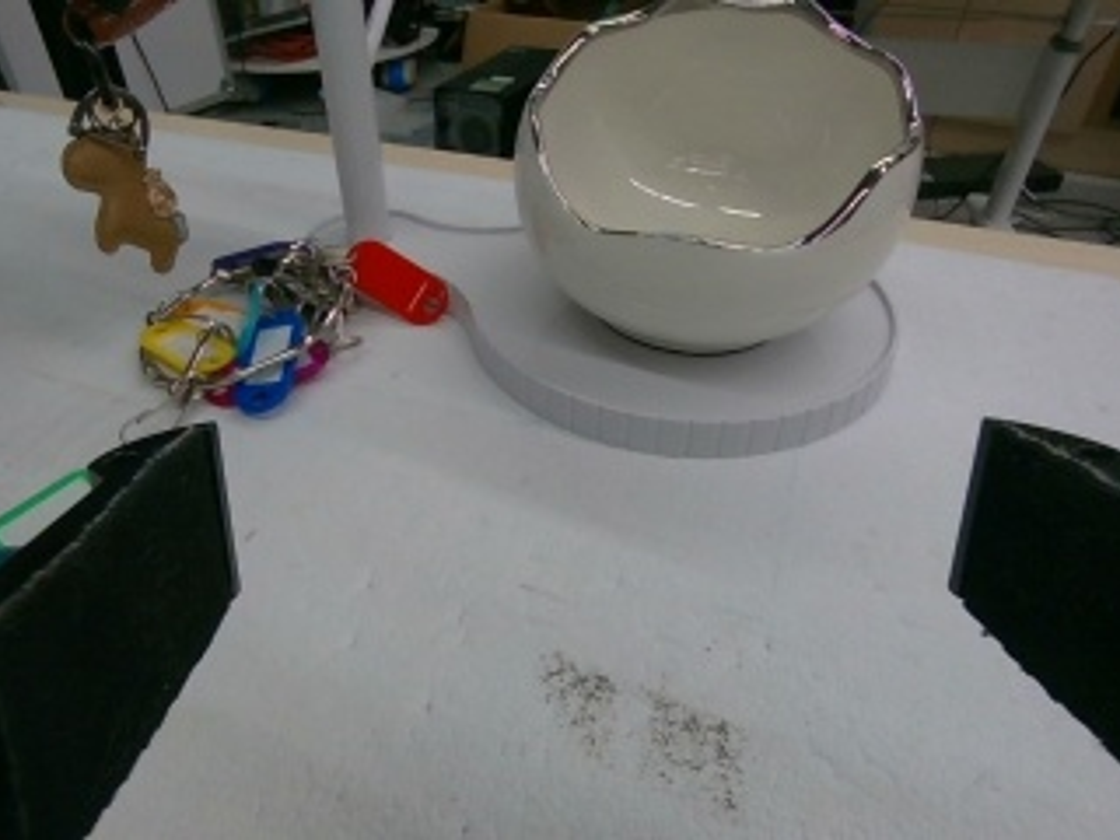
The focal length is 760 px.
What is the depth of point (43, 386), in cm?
28.8
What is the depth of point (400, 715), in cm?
18.3
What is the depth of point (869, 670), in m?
0.19
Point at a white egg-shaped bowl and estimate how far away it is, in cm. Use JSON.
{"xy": [719, 141], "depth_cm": 30.0}
